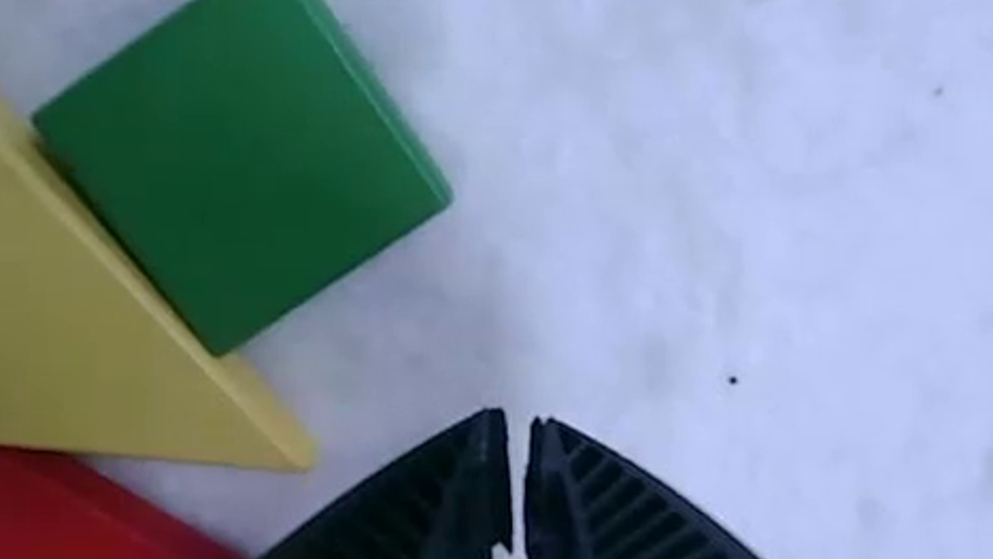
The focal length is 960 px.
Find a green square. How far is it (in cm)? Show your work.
Pixel: (243, 149)
Endpoints: (151, 30), (331, 283)
Apparent span = √((331 − 151)² + (283 − 30)²) = 310 px
Physical span ≈ 3.5 cm
Distance = focal length × physical span / apparent span = 960 × 3.5 / 310 = 10.8 cm
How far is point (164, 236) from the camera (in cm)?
11.5
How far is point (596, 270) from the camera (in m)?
0.128
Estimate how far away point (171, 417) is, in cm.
11.9
